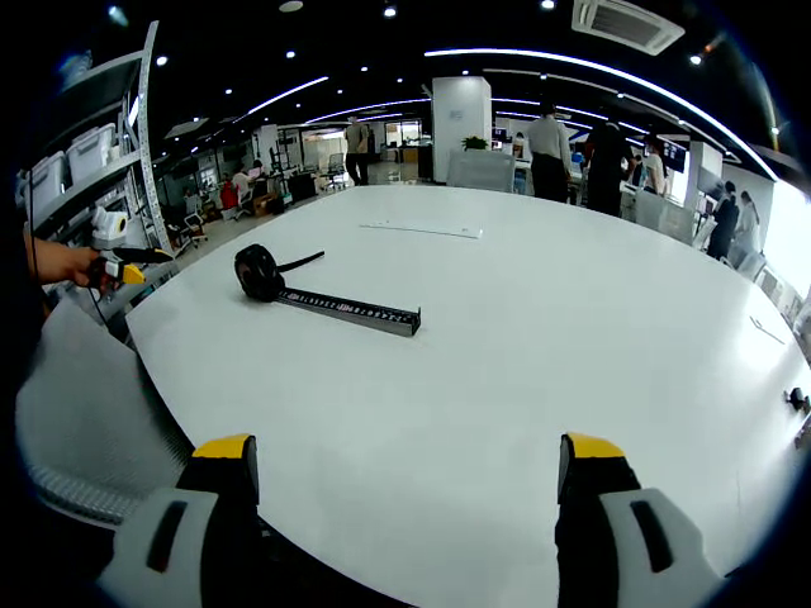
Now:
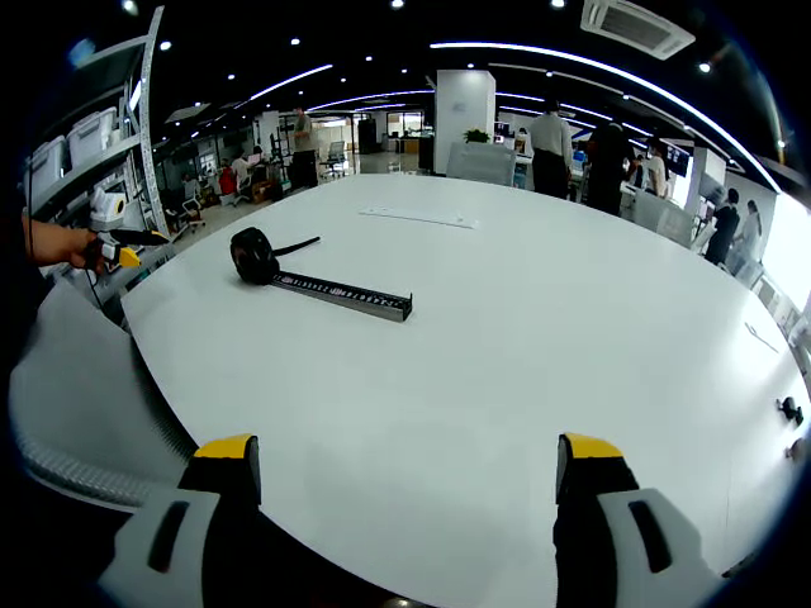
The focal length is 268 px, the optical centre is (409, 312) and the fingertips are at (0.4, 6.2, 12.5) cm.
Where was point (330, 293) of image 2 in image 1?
[337, 309]
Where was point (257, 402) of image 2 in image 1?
[265, 417]
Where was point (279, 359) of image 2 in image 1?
[287, 376]
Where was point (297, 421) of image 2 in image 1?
[304, 434]
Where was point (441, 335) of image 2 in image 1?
[450, 347]
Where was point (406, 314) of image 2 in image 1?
[415, 328]
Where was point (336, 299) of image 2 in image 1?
[343, 315]
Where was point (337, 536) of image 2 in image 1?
[342, 542]
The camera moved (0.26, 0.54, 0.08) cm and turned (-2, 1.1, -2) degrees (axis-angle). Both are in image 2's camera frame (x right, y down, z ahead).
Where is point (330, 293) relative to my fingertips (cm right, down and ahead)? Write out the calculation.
Match in image 1: (337, 309)
Lens distortion: small
Without the rotation = (337, 309) rotated by (2, -1.1, 2) degrees = (332, 297)
Shift in y = 297 - 293 = 4 px, too small to triangulate
Depth ≈ 34.4 cm
Right of the camera ≈ -10.6 cm
Down from the camera ≈ -2.6 cm
Offset = (right, down, depth) - fingertips = (-10.6, -2.6, 34.4) - (0.4, 6.2, 12.5) = (-11.0, -8.8, 21.9) cm
Between the fingers? no
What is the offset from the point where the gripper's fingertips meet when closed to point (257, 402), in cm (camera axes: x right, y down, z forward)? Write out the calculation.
Match in image 1: (265, 417)
Lens distortion: too large to triangulate
Depth ≈ 22.0 cm
Right of the camera ≈ -14.8 cm
Down from the camera ≈ 8.7 cm
Offset = (right, down, depth) - fingertips = (-14.8, 8.7, 22.0) - (0.4, 6.2, 12.5) = (-15.2, 2.5, 9.5) cm
Between the fingers? no
